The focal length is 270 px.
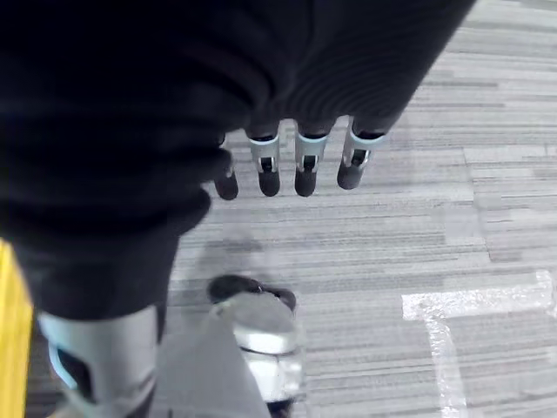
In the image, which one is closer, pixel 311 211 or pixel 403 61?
pixel 403 61

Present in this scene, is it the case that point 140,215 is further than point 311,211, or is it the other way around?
point 311,211

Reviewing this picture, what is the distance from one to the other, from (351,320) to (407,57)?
1.843ft

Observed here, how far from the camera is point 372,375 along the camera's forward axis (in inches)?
21.37

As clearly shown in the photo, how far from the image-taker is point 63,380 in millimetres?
77

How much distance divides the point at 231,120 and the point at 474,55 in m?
0.91

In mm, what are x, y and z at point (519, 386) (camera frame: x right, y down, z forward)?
(507, 325, 540)

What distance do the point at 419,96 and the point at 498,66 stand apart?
22.8 cm

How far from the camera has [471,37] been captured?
698 millimetres

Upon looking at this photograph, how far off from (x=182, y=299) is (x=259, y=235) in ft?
0.67

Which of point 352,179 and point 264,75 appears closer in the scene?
point 264,75

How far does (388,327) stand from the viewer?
56.0 cm

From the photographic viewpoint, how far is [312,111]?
0.313ft

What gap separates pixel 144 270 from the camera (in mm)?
65

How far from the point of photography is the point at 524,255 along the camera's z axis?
0.59 metres

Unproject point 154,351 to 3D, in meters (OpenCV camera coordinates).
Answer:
(-0.034, 0.039, 0.084)

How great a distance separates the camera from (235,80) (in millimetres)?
62

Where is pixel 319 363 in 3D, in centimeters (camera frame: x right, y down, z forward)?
(10.9, 27.8, 54.6)

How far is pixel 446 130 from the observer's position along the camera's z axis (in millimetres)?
644

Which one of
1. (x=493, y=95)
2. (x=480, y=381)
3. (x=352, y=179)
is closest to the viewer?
(x=352, y=179)

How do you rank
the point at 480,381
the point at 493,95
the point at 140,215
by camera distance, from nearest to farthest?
the point at 140,215, the point at 480,381, the point at 493,95

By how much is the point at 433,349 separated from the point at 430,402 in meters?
0.10

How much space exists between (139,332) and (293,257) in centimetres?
52.3
